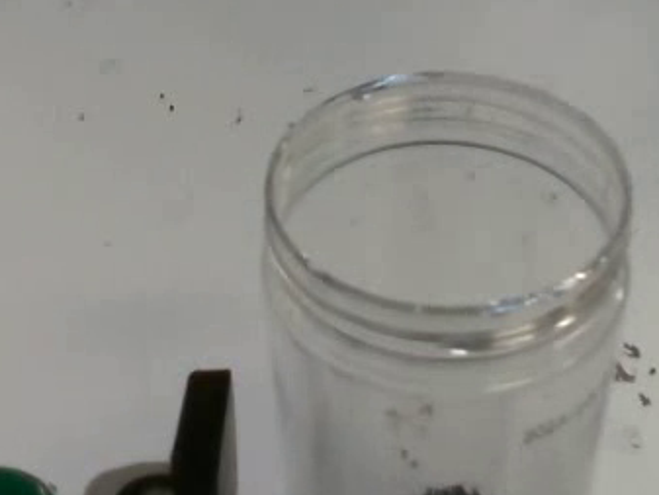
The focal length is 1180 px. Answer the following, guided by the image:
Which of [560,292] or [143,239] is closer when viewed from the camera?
[560,292]

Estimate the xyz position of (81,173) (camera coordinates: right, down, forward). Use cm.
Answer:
(-10.4, -3.1, 48.8)

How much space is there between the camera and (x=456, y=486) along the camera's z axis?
20.9 cm

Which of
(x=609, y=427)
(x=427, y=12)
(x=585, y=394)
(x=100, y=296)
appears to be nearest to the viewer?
(x=585, y=394)

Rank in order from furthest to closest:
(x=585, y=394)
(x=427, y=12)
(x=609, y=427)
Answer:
1. (x=427, y=12)
2. (x=609, y=427)
3. (x=585, y=394)

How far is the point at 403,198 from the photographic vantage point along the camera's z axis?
0.234 m

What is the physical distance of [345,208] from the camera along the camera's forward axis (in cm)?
22.6

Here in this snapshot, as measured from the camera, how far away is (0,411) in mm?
401

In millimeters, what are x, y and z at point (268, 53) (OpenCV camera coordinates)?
(-28, -90, 543)

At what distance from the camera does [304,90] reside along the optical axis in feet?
1.710

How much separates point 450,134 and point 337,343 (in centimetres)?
5.6

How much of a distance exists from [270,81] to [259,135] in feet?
0.128

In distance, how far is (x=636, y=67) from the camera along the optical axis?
520 mm

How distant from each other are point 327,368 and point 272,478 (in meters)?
0.188

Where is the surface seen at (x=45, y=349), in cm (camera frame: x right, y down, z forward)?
(-10.1, 3.6, 42.0)

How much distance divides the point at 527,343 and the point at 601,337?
0.019 metres

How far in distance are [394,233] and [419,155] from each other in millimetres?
18

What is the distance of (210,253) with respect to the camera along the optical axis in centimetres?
45.1

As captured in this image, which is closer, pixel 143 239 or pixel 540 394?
pixel 540 394

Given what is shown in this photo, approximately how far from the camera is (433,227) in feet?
0.786

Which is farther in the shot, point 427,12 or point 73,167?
point 427,12

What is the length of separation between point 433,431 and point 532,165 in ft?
0.187

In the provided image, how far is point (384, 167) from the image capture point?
228mm
